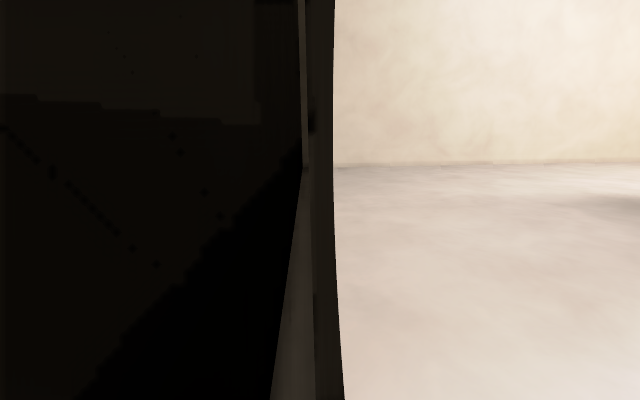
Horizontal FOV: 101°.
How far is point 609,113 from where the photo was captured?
259.2 cm

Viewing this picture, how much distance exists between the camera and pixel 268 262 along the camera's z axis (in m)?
0.363

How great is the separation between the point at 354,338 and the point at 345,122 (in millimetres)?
2279

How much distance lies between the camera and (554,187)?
1575 millimetres

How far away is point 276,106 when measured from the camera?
50.3 cm

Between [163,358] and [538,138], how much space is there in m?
3.431

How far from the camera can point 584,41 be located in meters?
2.419

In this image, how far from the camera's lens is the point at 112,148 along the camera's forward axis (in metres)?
0.079

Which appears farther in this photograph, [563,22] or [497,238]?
[563,22]

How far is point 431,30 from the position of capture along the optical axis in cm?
233.9

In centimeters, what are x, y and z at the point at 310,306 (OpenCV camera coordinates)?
(-1.9, 21.3, 52.8)

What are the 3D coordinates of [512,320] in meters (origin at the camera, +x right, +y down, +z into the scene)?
(0.351, 0.220, 0.482)

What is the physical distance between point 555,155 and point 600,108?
0.574 meters

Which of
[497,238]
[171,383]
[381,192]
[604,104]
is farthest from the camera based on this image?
[604,104]

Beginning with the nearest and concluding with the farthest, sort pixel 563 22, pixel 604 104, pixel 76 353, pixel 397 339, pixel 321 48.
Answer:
pixel 321 48 → pixel 76 353 → pixel 397 339 → pixel 563 22 → pixel 604 104

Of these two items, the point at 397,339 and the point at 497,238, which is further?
the point at 497,238

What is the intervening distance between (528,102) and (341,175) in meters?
2.012

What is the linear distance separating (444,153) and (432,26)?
1.134 metres

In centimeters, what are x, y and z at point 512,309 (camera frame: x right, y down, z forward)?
(37.3, 21.2, 51.1)

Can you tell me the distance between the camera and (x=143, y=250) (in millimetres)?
92

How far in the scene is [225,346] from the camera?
0.577 ft

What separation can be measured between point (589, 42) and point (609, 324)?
323.0cm
